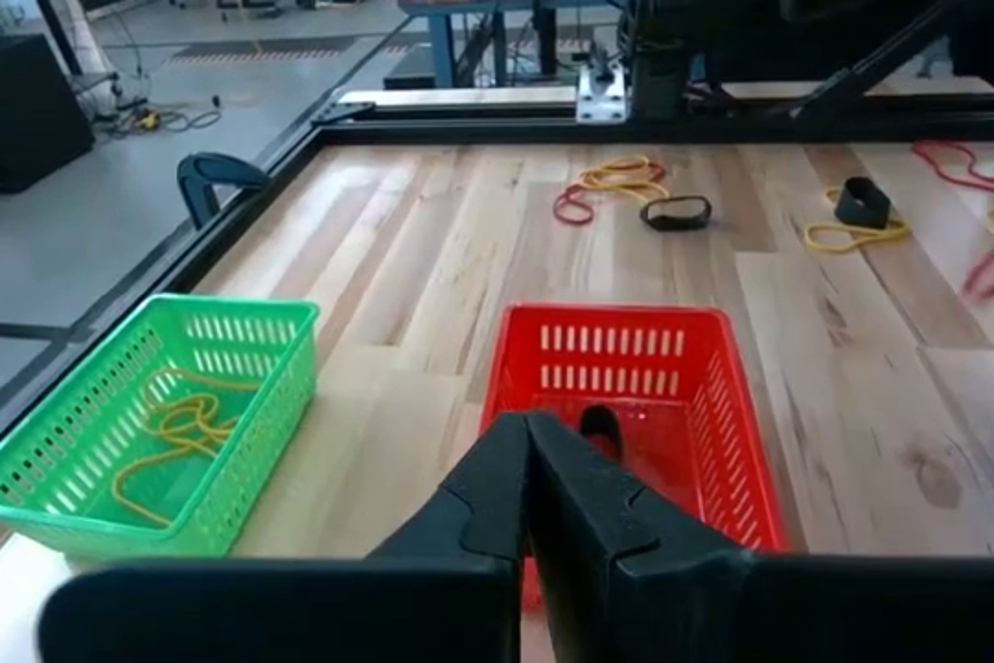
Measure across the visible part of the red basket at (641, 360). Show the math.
Physical size: about 13.1 cm
Edges: (503, 328), (759, 440)
Apparent size = sqrt((759 - 503)^2 + (440 - 328)^2) = 279 px
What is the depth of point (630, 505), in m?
0.069
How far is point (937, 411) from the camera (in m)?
0.311
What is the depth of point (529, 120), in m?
0.635
